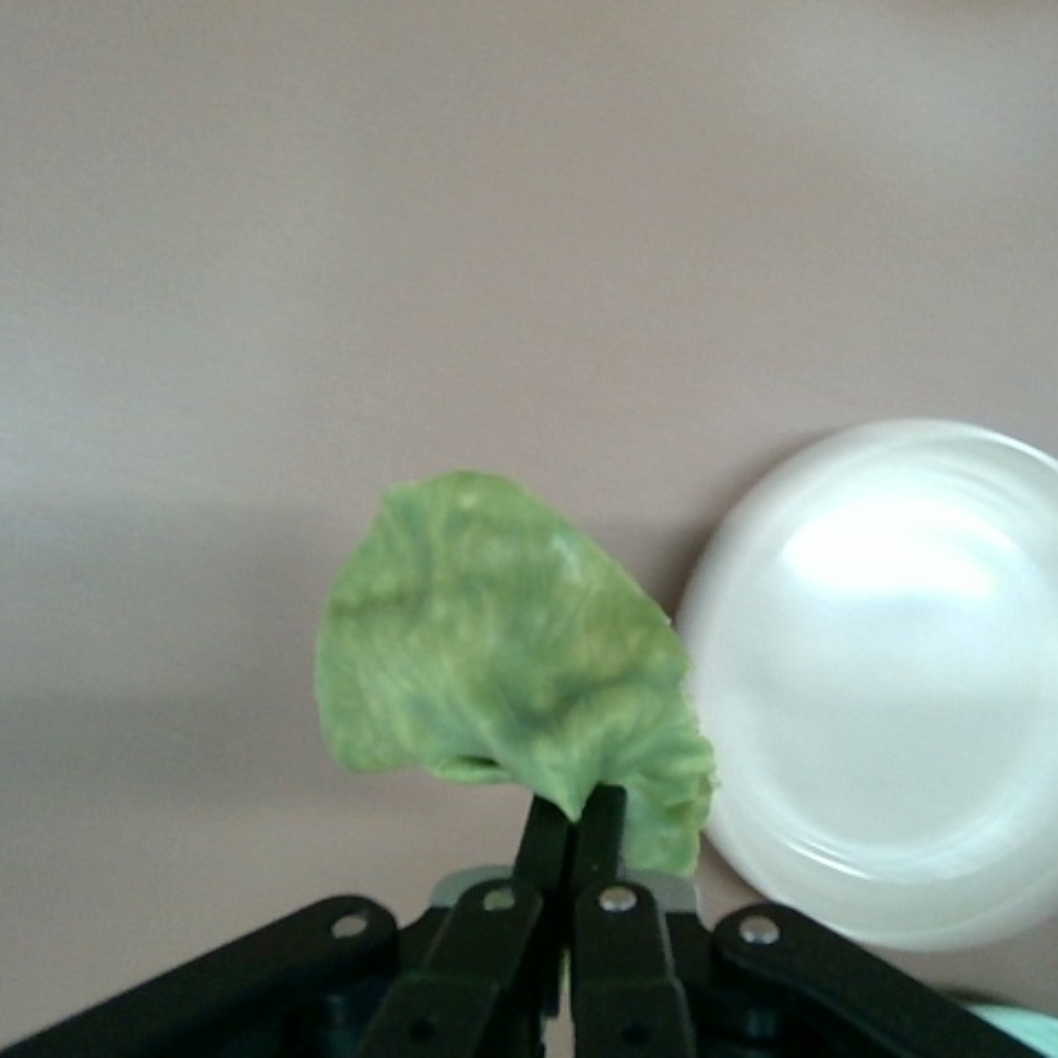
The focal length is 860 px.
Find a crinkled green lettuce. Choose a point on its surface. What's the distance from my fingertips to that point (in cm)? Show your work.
Where the fingertips would meet: pixel (579, 861), depth: about 16.4 cm
Crinkled green lettuce: pixel (490, 651), depth: about 15.5 cm
Forward = object depth - fingertip depth = 15.5 - 16.4 = -0.9 cm
Right of the fingertips: about -1.6 cm
Down from the fingertips: about -4.2 cm
Total distance = sqrt(forward^2 + right^2 + down^2) = sqrt((-0.9)^2 + (-1.6)^2 + (-4.2)^2) = 4.6 cm
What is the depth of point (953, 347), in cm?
34.1
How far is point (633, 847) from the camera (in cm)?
16.0
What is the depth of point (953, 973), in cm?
34.9
